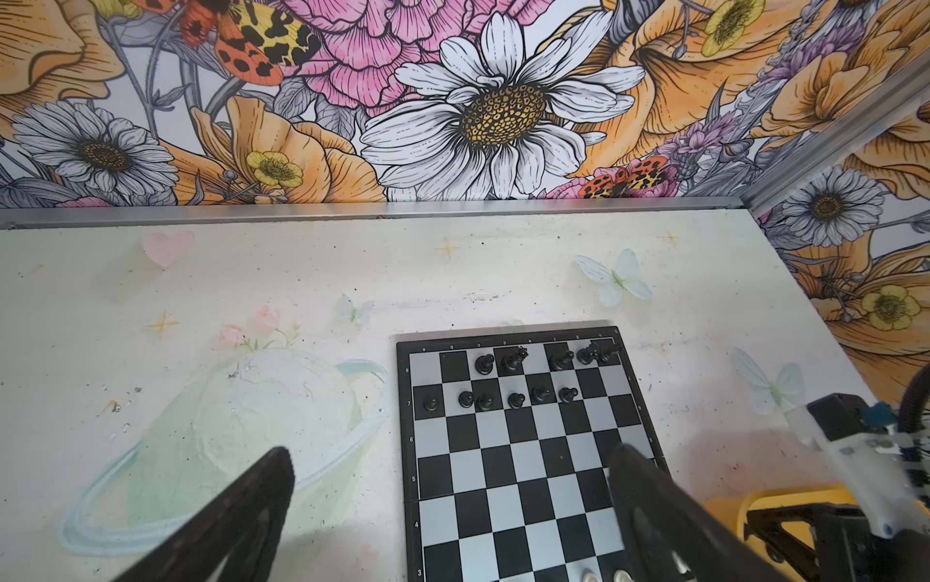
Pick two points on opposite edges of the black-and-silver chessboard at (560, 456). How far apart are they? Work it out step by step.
Physical span: about 28.0 cm
Edge pixels: (403, 464), (661, 451)
Span in the image = sqrt((661 - 403)^2 + (464 - 451)^2) = 258 px
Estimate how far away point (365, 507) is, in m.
0.305
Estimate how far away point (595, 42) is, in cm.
34.5
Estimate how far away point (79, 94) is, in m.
0.308
